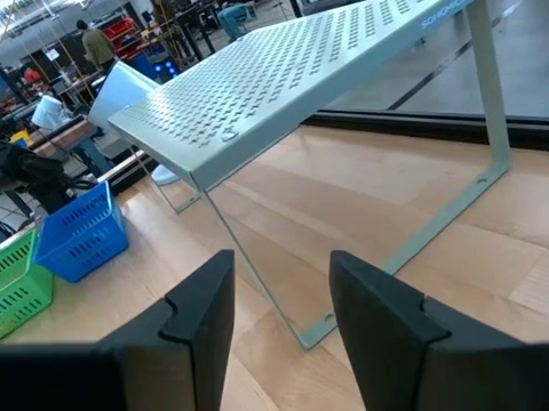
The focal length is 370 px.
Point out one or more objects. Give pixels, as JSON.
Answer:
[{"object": "mesh stand", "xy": [323, 79]}]

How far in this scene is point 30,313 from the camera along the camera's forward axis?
0.438m

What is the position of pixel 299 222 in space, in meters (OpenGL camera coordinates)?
(0.024, -0.017, -0.377)

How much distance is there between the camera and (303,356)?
0.253 m

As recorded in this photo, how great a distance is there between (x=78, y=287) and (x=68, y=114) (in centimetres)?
180.8

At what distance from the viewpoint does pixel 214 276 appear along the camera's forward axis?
0.085 meters

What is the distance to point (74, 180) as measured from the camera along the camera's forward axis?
0.649 meters

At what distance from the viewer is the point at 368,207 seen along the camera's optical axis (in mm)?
351

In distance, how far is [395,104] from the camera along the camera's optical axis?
2.225 meters

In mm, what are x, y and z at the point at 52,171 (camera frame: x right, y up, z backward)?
(-375, 57, -602)

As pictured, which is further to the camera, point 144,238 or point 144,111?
point 144,238

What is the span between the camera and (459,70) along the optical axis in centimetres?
227.3

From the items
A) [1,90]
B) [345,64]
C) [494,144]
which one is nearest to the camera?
[345,64]

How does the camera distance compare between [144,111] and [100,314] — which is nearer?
[144,111]

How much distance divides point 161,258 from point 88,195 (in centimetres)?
22.2

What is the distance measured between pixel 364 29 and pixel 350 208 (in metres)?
0.165

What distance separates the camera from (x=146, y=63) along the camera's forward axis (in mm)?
4854

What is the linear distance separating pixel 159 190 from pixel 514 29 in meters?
2.863
